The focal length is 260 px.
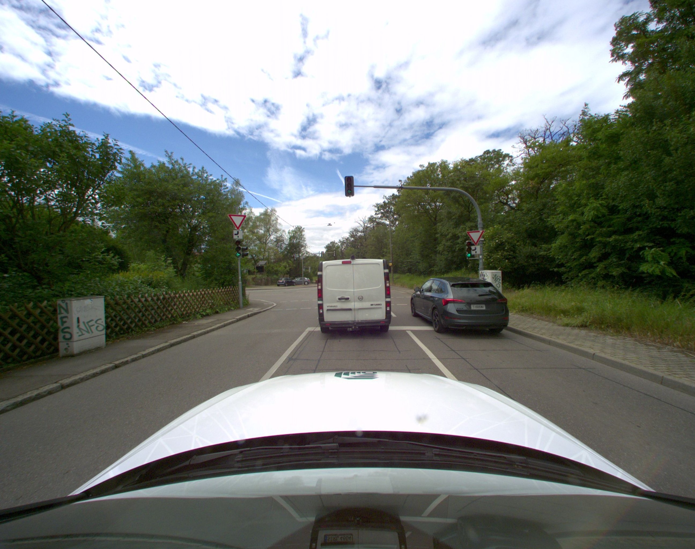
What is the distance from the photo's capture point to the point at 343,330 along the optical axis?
6089 mm

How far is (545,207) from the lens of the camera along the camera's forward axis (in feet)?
49.9

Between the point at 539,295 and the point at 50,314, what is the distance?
12.6m

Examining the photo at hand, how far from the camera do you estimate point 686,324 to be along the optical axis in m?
4.58

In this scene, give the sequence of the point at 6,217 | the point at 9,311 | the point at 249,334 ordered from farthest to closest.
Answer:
the point at 249,334
the point at 9,311
the point at 6,217

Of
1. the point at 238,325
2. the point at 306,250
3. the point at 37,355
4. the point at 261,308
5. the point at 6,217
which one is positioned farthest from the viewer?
the point at 306,250

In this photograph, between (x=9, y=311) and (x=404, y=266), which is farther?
(x=404, y=266)

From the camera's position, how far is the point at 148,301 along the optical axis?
731 cm

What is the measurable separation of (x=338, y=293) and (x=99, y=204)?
6.86 metres

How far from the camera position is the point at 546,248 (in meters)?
15.0

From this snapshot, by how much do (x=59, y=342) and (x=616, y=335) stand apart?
37.4 feet

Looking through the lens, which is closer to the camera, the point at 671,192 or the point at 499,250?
the point at 671,192

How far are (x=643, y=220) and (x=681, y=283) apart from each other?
266cm

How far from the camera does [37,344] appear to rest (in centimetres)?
505

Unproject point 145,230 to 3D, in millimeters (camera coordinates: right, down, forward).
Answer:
(-8386, -1689, 10532)

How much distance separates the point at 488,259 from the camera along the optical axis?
54.2ft

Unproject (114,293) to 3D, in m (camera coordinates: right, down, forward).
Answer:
(-6.41, 0.54, 7.01)

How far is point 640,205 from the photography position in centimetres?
903

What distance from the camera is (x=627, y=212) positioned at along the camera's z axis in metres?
10.1

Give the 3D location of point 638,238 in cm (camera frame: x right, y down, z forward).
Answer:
(989, -116, 898)

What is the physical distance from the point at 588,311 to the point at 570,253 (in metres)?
8.23

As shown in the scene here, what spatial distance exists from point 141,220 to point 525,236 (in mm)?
20150
